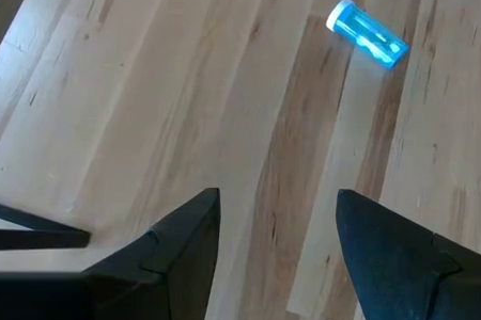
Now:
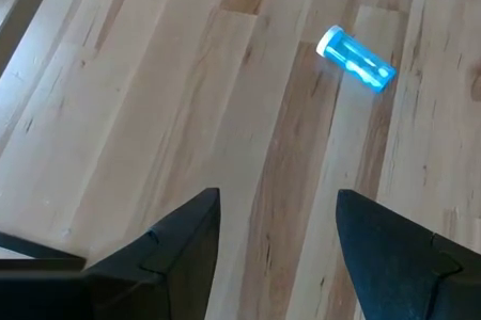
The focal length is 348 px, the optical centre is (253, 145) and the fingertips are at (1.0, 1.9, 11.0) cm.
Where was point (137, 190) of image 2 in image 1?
[142, 167]
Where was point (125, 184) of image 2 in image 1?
[130, 160]
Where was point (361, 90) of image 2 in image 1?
[371, 66]
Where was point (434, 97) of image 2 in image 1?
[447, 74]
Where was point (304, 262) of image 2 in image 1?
[309, 240]
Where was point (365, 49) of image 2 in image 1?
[376, 23]
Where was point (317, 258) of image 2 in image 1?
[323, 235]
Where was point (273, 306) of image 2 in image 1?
[278, 283]
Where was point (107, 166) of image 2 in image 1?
[112, 142]
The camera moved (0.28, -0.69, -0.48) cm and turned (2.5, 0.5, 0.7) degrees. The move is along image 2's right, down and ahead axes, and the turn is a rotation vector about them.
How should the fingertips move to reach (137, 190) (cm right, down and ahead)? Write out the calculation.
In image 1: (142, 167)
Lens distortion: small
Corrected for the turn = (142, 167) rotated by (-2.5, -0.5, -0.7) degrees = (139, 184)
Disparity in y = 184 - 190 = -6 px, too small to triangulate
Depth ≈ 27.7 cm
Right of the camera = (x - centre x) * depth / focal length = (137 - 253) * 27.7 / 348 = -9.2 cm
Down from the camera = (y - centre y) * depth / focal length = (190 - 145) * 27.7 / 348 = 3.6 cm
Offset = (right, down, depth) - fingertips = (-9.2, 3.6, 27.7) - (1.0, 1.9, 11.0) = (-10.2, 1.7, 16.7) cm
If I closed now, would that point be between the fingertips? no
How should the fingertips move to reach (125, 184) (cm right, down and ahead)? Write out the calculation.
In image 1: (130, 160)
Lens distortion: small
Corrected for the turn = (130, 160) rotated by (-2.5, -0.5, -0.7) degrees = (126, 177)
Disparity in y = 177 - 184 = -7 px, too small to triangulate
Depth ≈ 28.0 cm
Right of the camera = (x - centre x) * depth / focal length = (125 - 253) * 28.0 / 348 = -10.3 cm
Down from the camera = (y - centre y) * depth / focal length = (184 - 145) * 28.0 / 348 = 3.1 cm
Offset = (right, down, depth) - fingertips = (-10.3, 3.1, 28.0) - (1.0, 1.9, 11.0) = (-11.3, 1.2, 17.0) cm
If I closed now, would that point be between the fingertips? no
